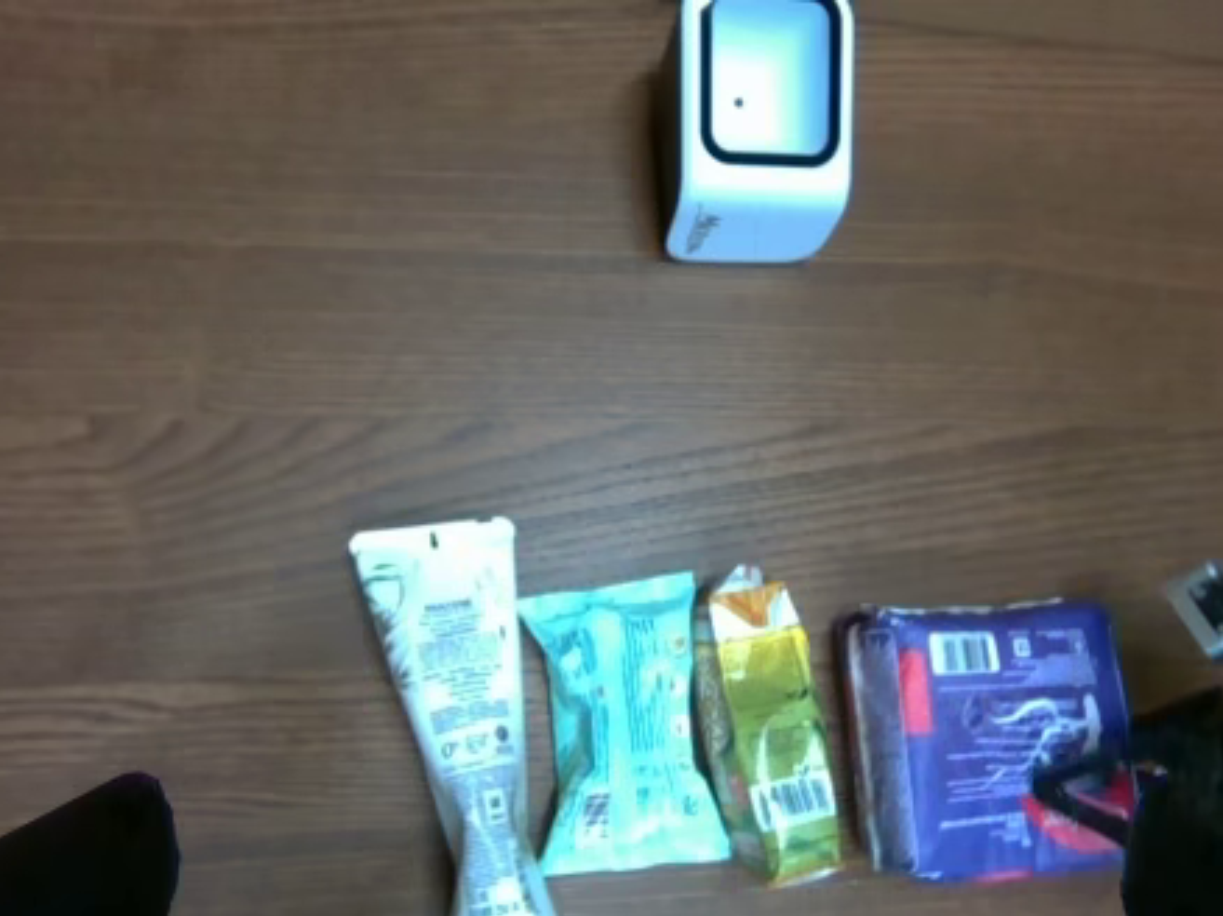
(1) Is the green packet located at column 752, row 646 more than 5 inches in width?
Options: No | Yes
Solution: No
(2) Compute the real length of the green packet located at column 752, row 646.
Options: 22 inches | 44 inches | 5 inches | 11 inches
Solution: 5 inches
